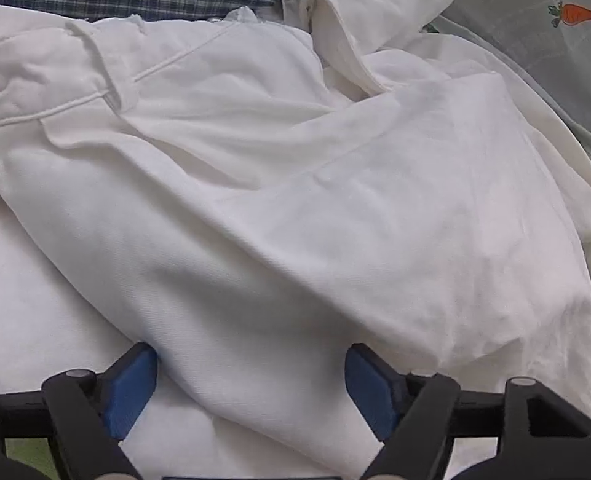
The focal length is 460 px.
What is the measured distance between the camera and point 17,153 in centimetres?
13.6

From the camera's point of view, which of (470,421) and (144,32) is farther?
(144,32)

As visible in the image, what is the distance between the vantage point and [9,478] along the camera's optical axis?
5.1 cm

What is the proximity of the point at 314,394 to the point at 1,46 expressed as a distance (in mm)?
166

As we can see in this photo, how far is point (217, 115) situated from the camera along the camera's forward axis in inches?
6.70

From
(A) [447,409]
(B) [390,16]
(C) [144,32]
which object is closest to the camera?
(A) [447,409]

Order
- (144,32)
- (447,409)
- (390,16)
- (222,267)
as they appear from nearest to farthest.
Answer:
(447,409)
(222,267)
(144,32)
(390,16)

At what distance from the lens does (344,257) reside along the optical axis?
13.5cm

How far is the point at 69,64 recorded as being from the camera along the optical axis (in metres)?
0.146

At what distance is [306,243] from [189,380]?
5.4 centimetres

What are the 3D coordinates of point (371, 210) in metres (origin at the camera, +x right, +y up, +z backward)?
(0.024, 0.009, -0.146)

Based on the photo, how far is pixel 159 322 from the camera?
130 mm

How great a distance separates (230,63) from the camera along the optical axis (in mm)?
189

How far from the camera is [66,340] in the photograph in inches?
5.20

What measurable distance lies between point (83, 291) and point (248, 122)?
0.087m

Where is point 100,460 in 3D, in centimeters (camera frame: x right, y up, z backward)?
(-3.0, -3.5, -6.1)

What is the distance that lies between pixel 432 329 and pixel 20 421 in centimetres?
11.8

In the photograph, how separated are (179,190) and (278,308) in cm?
4.5

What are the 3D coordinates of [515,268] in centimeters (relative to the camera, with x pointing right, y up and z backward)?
(8.5, -1.0, -16.3)

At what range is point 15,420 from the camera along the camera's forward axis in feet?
0.251

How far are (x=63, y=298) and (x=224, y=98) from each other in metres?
0.097

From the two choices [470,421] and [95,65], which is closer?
[470,421]
